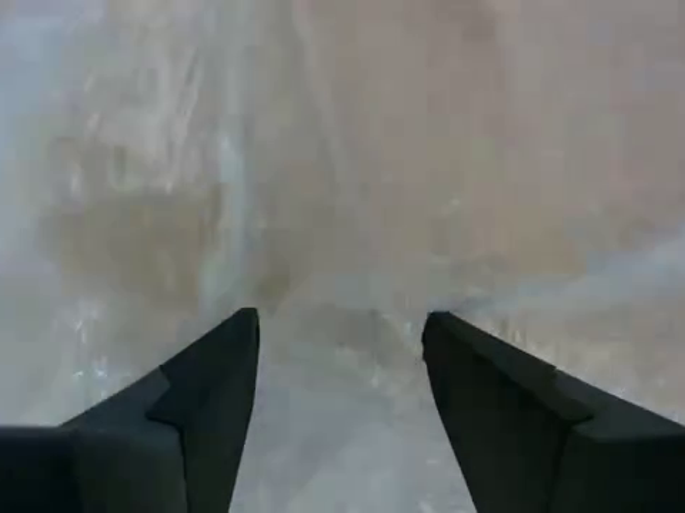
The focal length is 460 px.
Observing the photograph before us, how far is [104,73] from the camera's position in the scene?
11.6cm

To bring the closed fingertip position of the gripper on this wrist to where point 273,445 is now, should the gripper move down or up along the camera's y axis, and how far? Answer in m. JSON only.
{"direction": "down", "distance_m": 0.031}

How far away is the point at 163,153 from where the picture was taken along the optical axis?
0.117 m

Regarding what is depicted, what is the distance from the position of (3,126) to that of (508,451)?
139 mm

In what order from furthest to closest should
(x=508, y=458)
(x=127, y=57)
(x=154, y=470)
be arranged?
(x=127, y=57) → (x=508, y=458) → (x=154, y=470)

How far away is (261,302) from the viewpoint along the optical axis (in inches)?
4.71

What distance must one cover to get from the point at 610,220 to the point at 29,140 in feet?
0.499

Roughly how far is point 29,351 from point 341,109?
10.9 centimetres

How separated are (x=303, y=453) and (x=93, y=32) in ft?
0.404

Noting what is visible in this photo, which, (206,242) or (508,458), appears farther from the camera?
(206,242)

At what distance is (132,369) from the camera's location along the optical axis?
0.123 metres

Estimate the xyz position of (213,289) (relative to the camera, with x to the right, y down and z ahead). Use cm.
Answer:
(-3.4, 0.9, 11.9)

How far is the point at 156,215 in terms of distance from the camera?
118mm

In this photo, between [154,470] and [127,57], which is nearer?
[154,470]

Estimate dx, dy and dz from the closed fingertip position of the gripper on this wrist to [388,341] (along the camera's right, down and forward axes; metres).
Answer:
(0.008, 0.003, 0.011)

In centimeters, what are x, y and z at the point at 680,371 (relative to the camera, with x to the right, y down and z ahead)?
(8.6, 2.9, 12.3)

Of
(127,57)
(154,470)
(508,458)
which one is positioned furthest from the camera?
(127,57)

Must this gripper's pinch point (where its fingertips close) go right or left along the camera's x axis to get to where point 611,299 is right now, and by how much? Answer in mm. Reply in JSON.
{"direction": "right", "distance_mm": 65}

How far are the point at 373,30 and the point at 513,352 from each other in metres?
0.086

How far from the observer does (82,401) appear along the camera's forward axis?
4.80 inches

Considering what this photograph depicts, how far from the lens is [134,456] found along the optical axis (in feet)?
0.148

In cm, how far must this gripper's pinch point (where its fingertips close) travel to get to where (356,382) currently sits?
1.8

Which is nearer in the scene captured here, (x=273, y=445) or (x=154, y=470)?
(x=154, y=470)

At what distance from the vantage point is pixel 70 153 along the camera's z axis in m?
0.117

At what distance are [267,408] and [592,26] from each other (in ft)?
0.422

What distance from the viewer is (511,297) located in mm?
121

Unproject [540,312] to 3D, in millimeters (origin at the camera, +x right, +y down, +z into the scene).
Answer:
(50, 14, 122)
